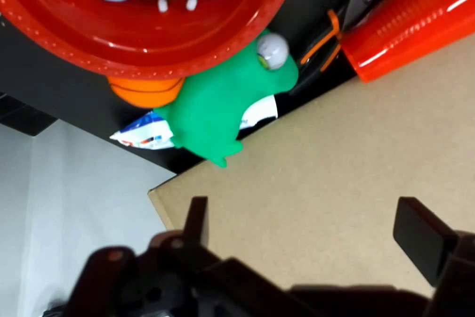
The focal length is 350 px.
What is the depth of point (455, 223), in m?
0.324
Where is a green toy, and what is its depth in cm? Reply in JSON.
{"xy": [214, 101], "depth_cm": 29.3}
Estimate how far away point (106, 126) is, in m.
0.371
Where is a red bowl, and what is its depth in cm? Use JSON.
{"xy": [147, 50], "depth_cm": 24.6}
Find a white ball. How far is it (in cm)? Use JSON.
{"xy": [273, 51], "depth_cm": 27.4}
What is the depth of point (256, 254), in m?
0.384
